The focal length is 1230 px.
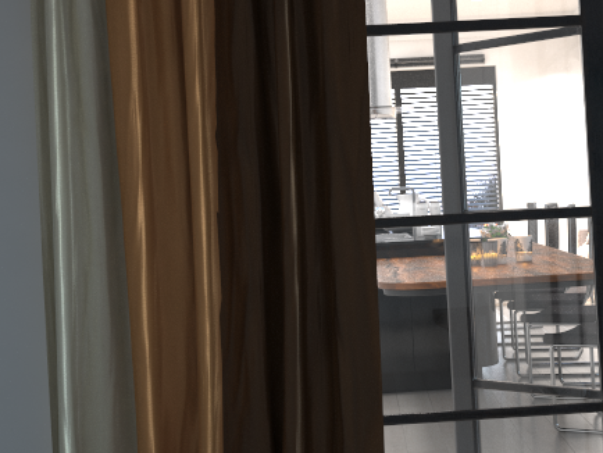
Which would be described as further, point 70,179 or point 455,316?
point 455,316

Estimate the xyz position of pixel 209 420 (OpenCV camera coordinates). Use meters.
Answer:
(-0.21, 0.45, 2.92)

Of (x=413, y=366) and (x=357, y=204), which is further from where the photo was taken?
(x=413, y=366)

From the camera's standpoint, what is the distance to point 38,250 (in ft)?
10.1

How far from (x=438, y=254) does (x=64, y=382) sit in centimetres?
101

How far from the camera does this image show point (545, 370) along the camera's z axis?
3.27 metres

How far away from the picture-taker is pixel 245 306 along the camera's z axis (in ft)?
9.73

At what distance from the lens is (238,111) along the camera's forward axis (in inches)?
116

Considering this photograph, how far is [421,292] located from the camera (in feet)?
10.7

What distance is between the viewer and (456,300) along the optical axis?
10.7 feet

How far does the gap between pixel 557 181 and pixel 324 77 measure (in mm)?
759

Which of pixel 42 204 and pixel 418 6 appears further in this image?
pixel 418 6

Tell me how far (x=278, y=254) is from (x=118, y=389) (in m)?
0.50

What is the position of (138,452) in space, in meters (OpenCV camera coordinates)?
(-0.38, 0.53, 2.95)

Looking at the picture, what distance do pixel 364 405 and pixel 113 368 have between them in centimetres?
62

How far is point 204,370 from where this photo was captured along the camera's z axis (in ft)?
9.58

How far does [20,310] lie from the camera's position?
3.10 meters

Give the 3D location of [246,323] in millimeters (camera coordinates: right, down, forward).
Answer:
(-128, 229, 2965)

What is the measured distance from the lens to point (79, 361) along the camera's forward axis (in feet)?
9.91

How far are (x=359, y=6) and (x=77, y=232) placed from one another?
868 millimetres

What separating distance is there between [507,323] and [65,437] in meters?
1.16
